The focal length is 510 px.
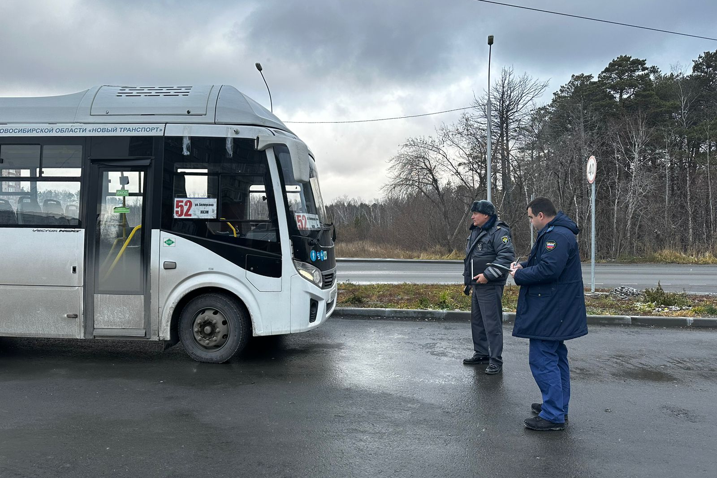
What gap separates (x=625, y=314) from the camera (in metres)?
9.13

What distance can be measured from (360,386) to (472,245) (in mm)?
2106

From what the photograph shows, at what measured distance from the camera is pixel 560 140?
98.0 feet

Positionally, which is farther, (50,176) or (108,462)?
(50,176)

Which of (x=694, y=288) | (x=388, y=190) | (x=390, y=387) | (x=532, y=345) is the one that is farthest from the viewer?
(x=388, y=190)

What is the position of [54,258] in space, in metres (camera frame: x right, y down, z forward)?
(-3.59, 0.23, 5.98)

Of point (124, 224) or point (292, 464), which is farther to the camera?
point (124, 224)

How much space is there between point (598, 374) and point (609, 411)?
126 centimetres

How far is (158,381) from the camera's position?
540cm

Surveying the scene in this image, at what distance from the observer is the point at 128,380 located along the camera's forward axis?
5.44 m

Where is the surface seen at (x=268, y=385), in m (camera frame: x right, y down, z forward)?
(-0.94, 1.53, 5.29)

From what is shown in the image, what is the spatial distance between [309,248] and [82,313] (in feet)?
9.13

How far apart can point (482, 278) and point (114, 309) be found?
427 centimetres

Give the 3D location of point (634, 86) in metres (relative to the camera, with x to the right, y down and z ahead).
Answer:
(19.23, -10.61, 35.31)

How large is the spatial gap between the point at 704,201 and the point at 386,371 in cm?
3373

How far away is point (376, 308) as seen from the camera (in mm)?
9188

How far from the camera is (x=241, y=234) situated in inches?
233

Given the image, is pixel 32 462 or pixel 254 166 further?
pixel 254 166

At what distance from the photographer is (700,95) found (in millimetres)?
36875

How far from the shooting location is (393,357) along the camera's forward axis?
21.1 feet

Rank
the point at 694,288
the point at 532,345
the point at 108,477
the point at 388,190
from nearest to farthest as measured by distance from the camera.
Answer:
1. the point at 108,477
2. the point at 532,345
3. the point at 694,288
4. the point at 388,190

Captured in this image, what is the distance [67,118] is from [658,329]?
9.35m

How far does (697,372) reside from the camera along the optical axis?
598cm
